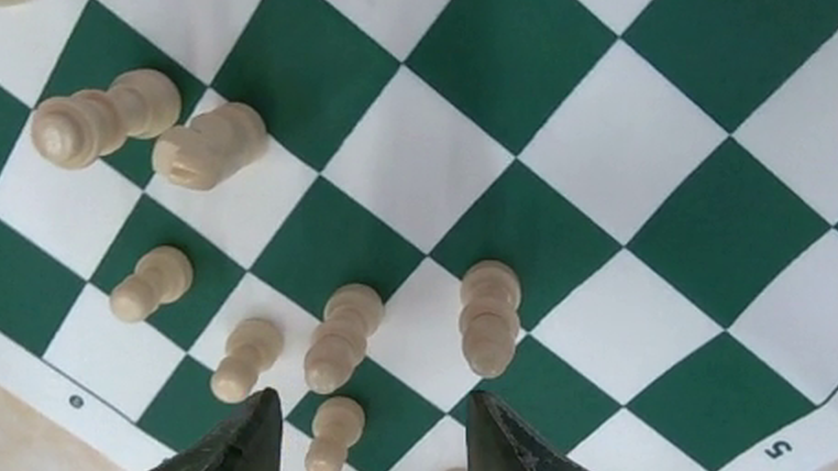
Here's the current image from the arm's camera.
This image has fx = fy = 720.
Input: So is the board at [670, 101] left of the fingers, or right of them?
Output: Right
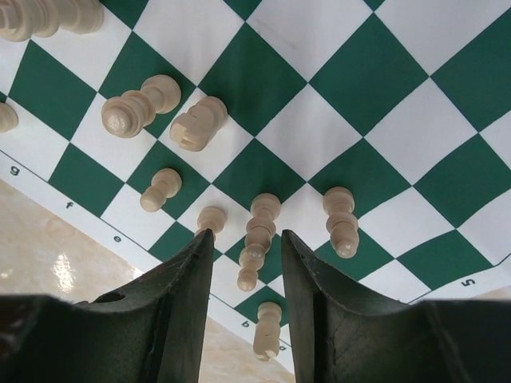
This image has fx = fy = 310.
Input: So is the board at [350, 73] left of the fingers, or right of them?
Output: Right
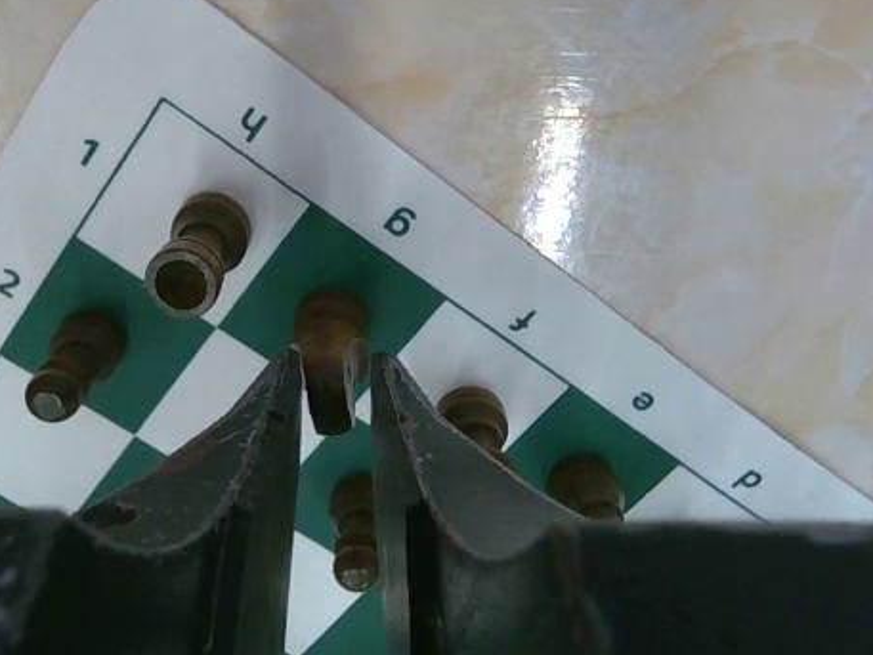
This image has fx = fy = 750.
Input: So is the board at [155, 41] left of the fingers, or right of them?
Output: Left
